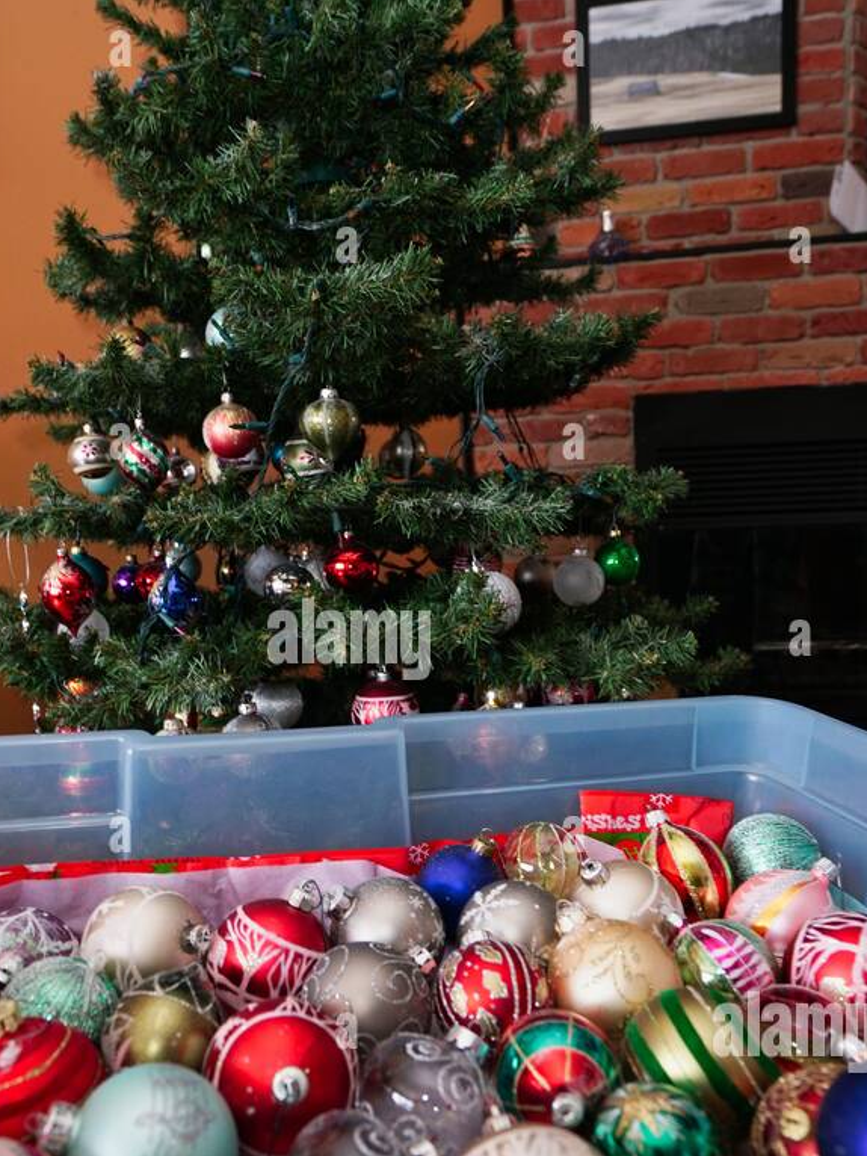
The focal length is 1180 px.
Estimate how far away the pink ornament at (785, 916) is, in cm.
84.7
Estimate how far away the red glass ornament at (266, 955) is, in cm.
81.4
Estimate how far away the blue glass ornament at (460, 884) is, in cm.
92.3
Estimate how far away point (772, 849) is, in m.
0.94
